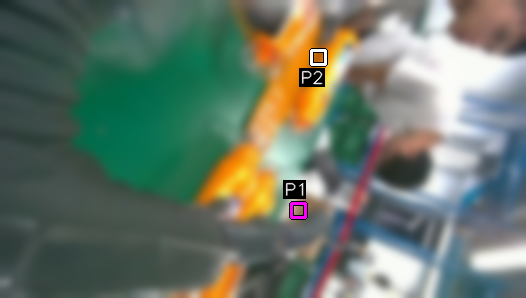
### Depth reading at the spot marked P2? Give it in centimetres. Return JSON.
{"estimate_cm": 69.2}

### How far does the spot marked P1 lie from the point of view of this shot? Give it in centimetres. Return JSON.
{"estimate_cm": 109.5}

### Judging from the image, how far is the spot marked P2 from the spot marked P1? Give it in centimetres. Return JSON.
{"estimate_cm": 62.1}

